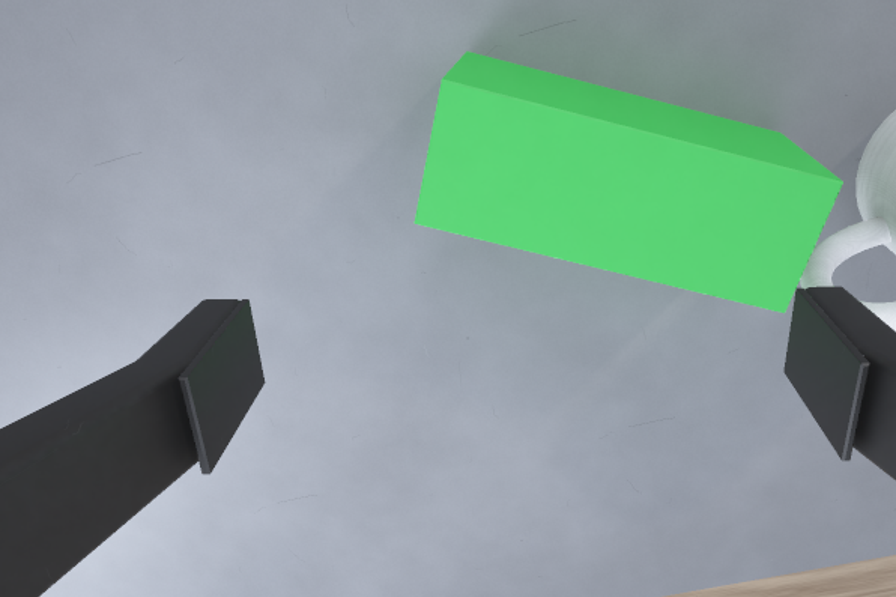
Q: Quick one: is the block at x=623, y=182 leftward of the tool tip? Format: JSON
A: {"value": false}
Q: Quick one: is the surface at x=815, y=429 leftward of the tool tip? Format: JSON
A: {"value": false}
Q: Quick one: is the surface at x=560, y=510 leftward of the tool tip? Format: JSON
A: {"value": false}
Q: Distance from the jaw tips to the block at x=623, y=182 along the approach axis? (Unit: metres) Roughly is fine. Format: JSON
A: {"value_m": 0.07}
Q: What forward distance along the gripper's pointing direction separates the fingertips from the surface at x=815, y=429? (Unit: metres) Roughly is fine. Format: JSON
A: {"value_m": 0.13}
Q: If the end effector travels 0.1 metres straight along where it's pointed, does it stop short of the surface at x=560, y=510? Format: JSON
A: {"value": true}
